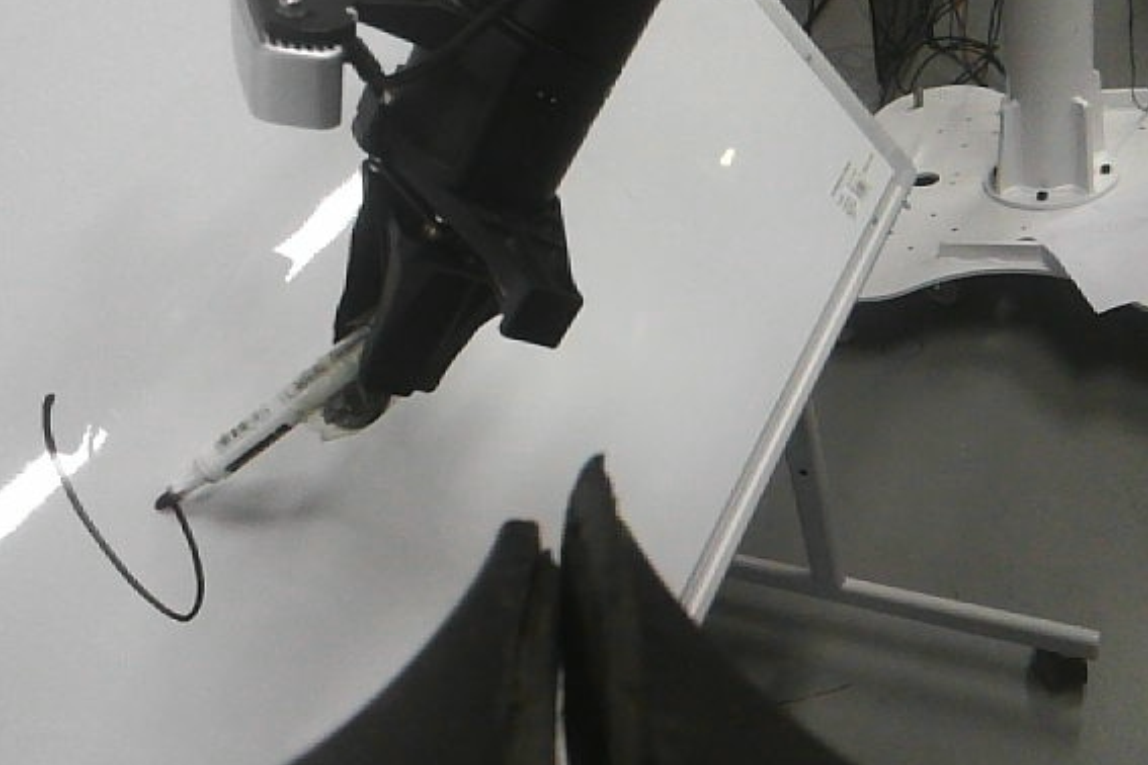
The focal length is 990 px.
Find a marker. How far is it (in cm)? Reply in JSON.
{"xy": [239, 444], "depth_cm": 37.0}
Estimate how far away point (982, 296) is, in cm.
177.6
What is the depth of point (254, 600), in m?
0.386
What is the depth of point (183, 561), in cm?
37.7
